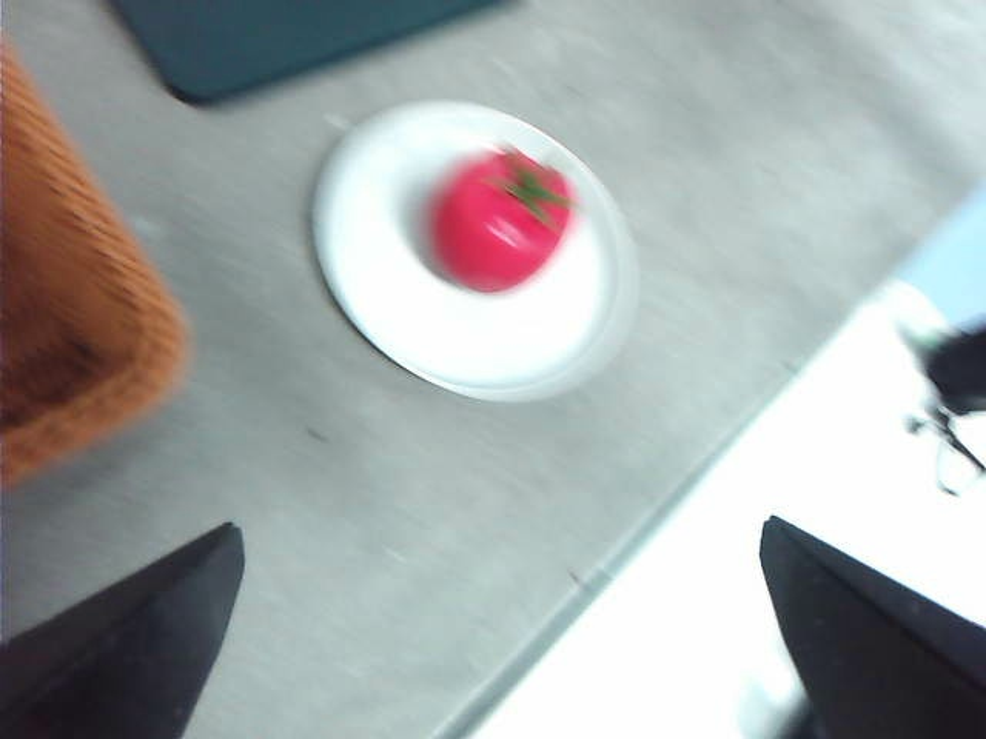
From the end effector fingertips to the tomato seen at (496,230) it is 10 in.
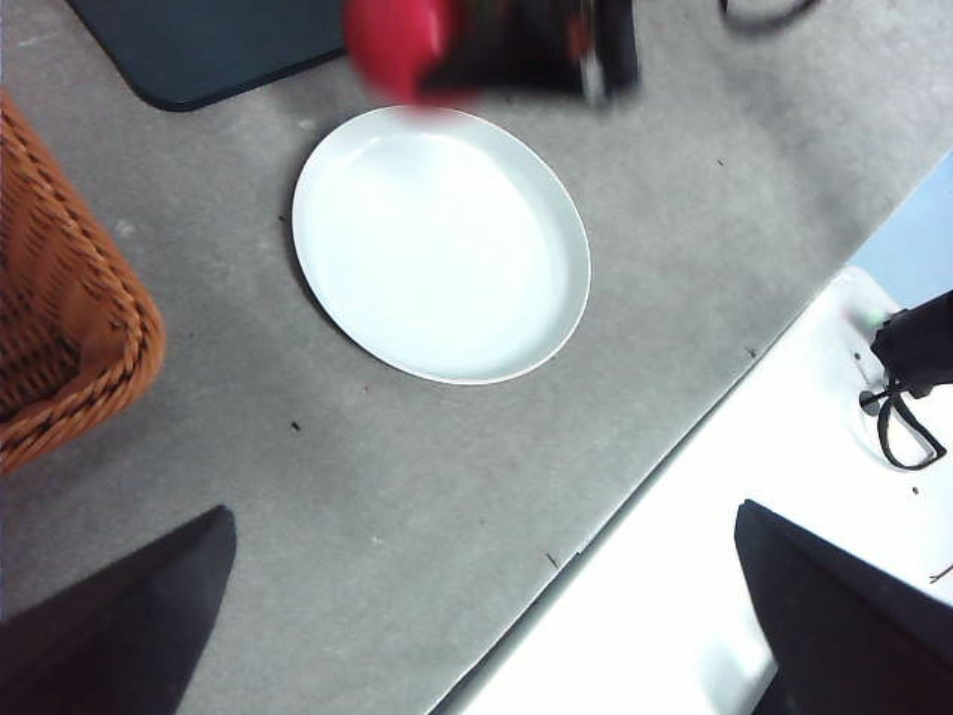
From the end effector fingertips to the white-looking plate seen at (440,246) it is 12 in.
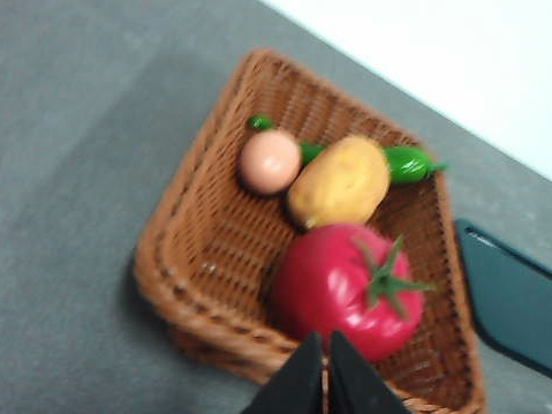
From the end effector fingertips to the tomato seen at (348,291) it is 6 in.
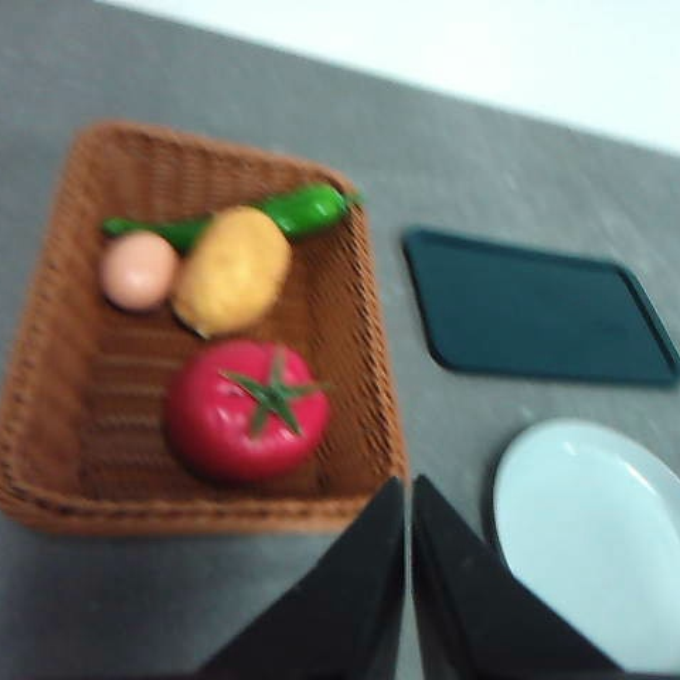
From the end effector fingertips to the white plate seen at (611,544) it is 15 in.
